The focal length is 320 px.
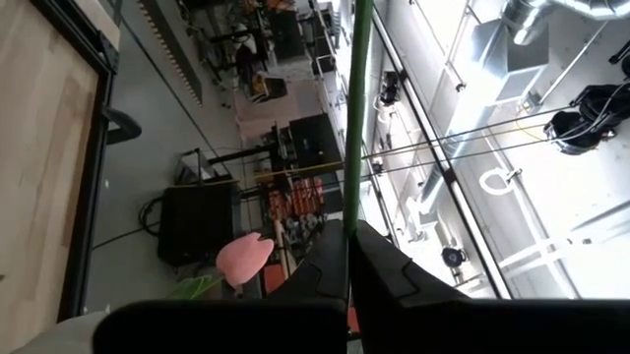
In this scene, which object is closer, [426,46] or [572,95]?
[572,95]

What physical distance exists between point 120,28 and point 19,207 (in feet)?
8.35

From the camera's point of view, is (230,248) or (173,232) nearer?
(230,248)

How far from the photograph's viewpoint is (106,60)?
2.021 feet

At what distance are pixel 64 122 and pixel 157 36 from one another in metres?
3.03

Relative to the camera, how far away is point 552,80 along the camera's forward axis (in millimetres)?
2366

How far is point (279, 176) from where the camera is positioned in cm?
303.2

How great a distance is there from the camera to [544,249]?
100.86 inches

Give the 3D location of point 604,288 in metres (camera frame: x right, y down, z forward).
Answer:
(1.991, 0.765, 2.194)

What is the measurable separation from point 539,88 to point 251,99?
3.95 meters

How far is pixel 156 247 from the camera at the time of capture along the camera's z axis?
2189 millimetres

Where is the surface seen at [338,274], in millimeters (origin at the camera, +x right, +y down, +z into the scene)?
(4, 20, 68)

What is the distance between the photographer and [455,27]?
10.929 feet

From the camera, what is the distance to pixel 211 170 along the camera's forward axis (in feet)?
10.60

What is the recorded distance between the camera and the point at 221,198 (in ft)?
7.65

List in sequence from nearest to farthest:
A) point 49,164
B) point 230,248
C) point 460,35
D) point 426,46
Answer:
point 230,248, point 49,164, point 460,35, point 426,46

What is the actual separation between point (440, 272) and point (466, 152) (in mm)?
1865
